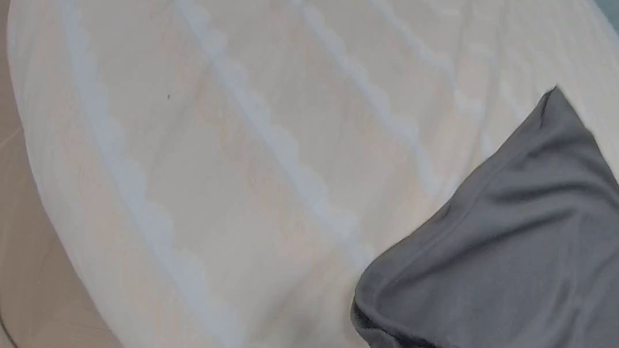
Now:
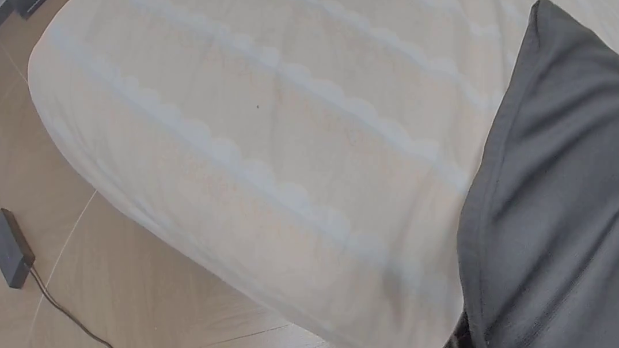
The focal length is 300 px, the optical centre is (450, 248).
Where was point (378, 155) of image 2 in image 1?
[277, 208]
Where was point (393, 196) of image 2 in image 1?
[276, 267]
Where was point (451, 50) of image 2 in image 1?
[422, 112]
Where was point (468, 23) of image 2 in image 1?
[454, 90]
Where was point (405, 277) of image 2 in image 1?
out of view
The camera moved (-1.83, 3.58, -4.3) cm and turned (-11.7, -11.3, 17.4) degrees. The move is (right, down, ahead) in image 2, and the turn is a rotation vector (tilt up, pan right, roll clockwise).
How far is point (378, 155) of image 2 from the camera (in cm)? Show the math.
In image 1: (277, 208)
Lens distortion: too large to triangulate
Depth ~ 19.5 cm
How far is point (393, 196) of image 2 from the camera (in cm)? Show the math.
In image 1: (276, 267)
Lens distortion: too large to triangulate
Depth ~ 19.4 cm
